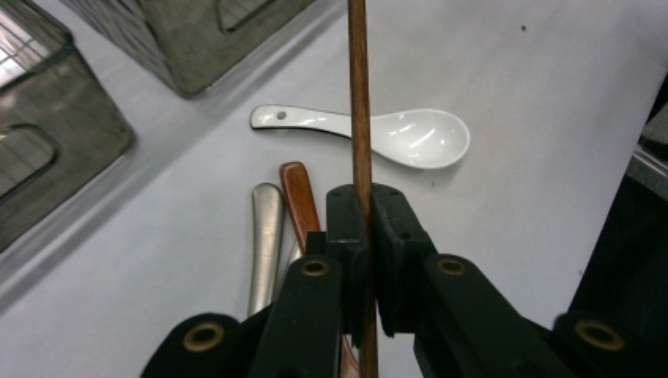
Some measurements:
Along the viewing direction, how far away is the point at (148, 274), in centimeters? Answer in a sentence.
The point at (148, 274) is at a depth of 18 cm.

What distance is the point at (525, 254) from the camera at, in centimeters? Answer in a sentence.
The range from the camera to the point at (525, 254) is 21 cm.

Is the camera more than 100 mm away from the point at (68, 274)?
yes

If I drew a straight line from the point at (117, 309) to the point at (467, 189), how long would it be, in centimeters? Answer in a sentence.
distance from the point at (117, 309) to the point at (467, 189) is roughly 21 cm

